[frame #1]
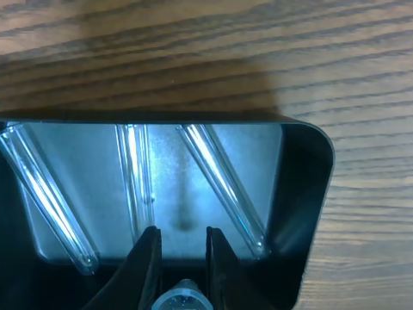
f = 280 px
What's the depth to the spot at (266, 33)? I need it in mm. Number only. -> 150
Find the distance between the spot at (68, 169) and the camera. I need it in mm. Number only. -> 167
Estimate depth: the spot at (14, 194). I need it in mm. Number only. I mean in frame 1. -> 164
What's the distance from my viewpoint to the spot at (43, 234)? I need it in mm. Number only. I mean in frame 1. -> 183
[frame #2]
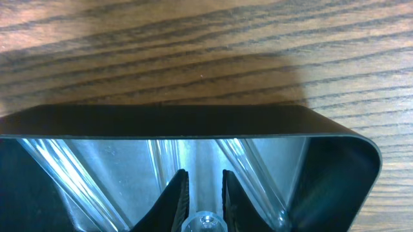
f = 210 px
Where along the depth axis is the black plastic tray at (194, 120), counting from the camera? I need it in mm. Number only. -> 92
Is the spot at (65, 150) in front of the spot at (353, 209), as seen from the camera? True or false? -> false
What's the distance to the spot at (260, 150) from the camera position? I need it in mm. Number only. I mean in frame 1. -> 174
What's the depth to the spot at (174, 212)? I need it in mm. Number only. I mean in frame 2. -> 71
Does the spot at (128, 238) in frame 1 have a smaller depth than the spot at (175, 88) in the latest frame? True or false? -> false
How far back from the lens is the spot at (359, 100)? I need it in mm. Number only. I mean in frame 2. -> 121
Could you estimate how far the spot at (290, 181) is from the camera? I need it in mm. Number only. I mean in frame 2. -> 146
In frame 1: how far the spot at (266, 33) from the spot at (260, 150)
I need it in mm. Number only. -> 65
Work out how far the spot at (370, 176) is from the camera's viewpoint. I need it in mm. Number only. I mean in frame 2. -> 90
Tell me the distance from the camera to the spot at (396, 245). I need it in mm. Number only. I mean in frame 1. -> 217
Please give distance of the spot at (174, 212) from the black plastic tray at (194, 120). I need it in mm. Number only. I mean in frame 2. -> 38
